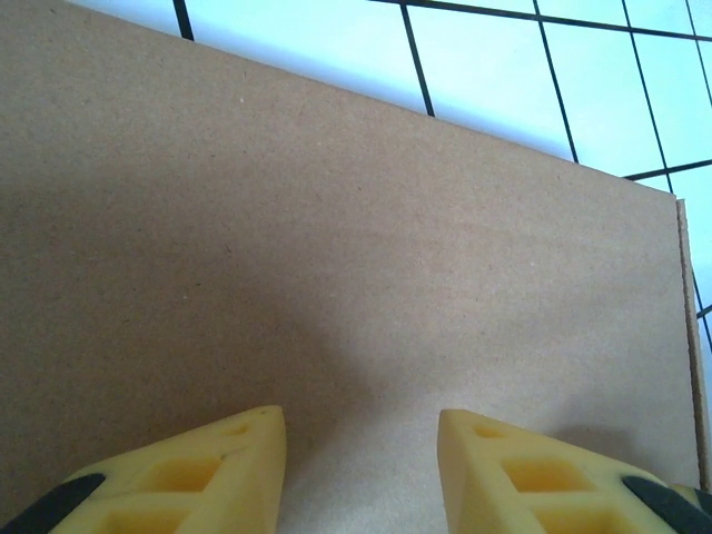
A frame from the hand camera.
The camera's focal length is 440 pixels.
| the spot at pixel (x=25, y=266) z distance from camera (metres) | 0.076 |
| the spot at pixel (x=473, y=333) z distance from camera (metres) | 0.128 |
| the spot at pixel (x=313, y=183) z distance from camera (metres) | 0.107 |
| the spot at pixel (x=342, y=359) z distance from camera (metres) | 0.106 |
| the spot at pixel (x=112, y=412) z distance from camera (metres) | 0.081 |
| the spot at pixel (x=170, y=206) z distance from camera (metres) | 0.090 |
